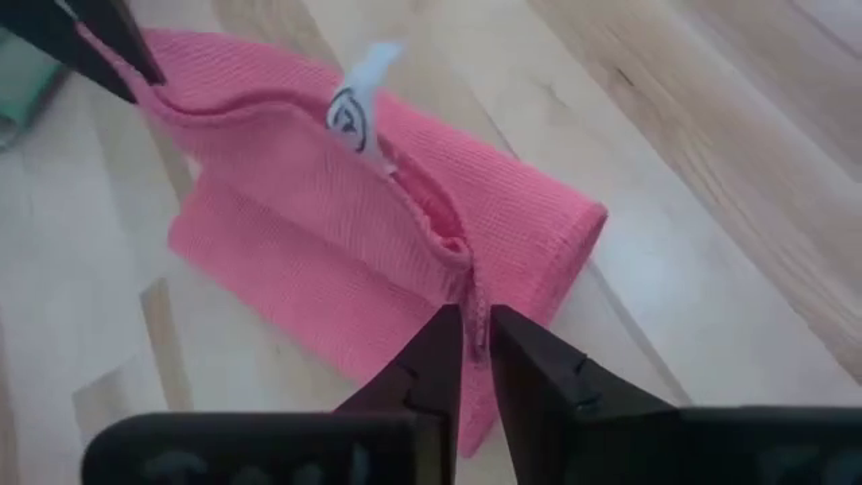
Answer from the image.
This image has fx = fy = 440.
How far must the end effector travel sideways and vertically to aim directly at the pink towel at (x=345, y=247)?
3.7 centimetres left and 0.8 centimetres up
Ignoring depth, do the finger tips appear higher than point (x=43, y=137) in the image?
no
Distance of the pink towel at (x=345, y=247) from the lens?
13.3 centimetres
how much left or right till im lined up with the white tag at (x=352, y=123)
3.1 centimetres left
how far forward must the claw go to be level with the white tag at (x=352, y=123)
2.1 centimetres
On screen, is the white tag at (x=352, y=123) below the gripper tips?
no
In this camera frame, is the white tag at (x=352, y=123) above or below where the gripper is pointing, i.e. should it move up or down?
up
